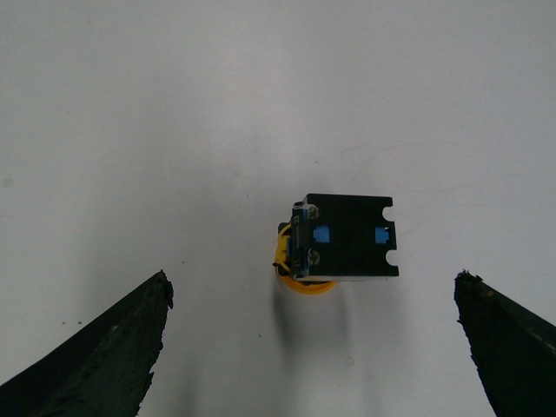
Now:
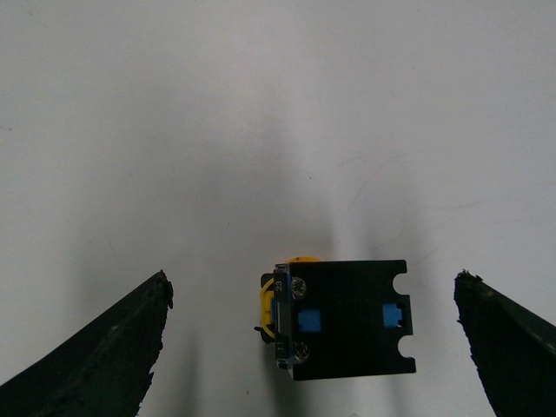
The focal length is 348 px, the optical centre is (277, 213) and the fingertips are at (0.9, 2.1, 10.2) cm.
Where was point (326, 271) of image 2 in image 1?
[333, 201]
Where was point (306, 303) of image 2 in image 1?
[319, 221]
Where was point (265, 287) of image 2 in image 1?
[281, 232]
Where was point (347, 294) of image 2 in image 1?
[349, 218]
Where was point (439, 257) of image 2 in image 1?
[422, 231]
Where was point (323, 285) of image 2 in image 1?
[331, 210]
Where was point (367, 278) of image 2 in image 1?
[364, 208]
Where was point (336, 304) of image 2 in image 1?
[341, 224]
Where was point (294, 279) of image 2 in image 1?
[310, 206]
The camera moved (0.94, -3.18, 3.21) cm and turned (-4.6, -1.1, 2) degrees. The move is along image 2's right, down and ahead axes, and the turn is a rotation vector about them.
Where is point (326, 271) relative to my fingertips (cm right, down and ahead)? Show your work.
In image 1: (333, 201)
Lens distortion: small
With the camera's turn undone = (333, 201) rotated by (4.6, 1.1, -2) degrees = (339, 171)
Parallax in y = 171 - 271 = -100 px
Pixels from centre = 171 - 213 = -42 px
Depth = (focal length × move down - pixels from centre × move ahead) / parallax = (348 × (-3.18) - (-42) × 3.21) / (-100) = (-1106.64 - (-134.82)) / (-100) = -971.82 / (-100) = 9.7 cm
Right of the camera = (x - centre x) × depth / focal length = (326 - 277) × 9.7 / 348 = 1.4 cm
Down from the camera = (y - centre y) × depth / focal length = (271 - 213) × 9.7 / 348 = 1.6 cm
Offset = (right, down, depth) - fingertips = (1.4, 1.6, 9.7) - (0.9, 2.1, 10.2) = (0.5, -0.5, -0.5) cm
Would closing now pinch that exact spot? yes
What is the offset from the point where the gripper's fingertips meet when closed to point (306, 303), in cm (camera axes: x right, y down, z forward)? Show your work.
In image 1: (319, 221)
Lens distortion: small
With the camera's turn undone = (319, 221) rotated by (4.6, 1.1, -2) degrees = (326, 191)
Parallax in y = 191 - 303 = -112 px
Pixels from centre = 191 - 213 = -22 px
Depth = (focal length × move down - pixels from centre × move ahead) / parallax = (348 × (-3.18) - (-22) × 3.21) / (-112) = (-1106.64 - (-70.62)) / (-112) = -1036.02 / (-112) = 9.3 cm
Right of the camera = (x - centre x) × depth / focal length = (306 - 277) × 9.3 / 348 = 0.8 cm
Down from the camera = (y - centre y) × depth / focal length = (303 - 213) × 9.3 / 348 = 2.4 cm
Offset = (right, down, depth) - fingertips = (0.8, 2.4, 9.3) - (0.9, 2.1, 10.2) = (-0.1, 0.3, -0.9) cm
Would closing now pinch that exact spot? yes
